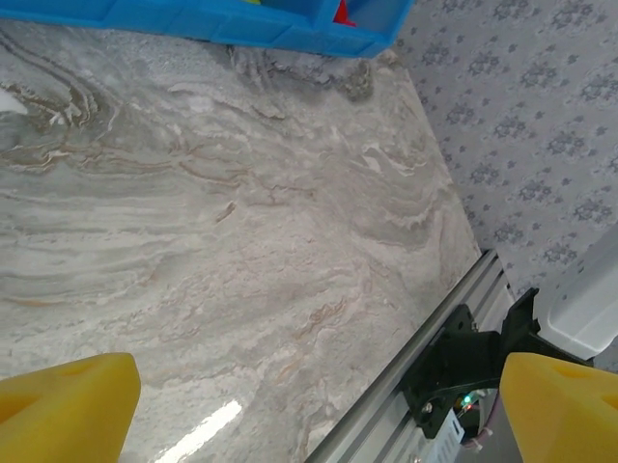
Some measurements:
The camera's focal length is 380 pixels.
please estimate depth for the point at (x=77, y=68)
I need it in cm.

about 24.2 cm

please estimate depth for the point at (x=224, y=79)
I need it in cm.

about 33.1 cm

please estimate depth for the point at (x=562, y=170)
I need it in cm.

about 60.2 cm

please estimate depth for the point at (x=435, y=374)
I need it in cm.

about 41.1 cm

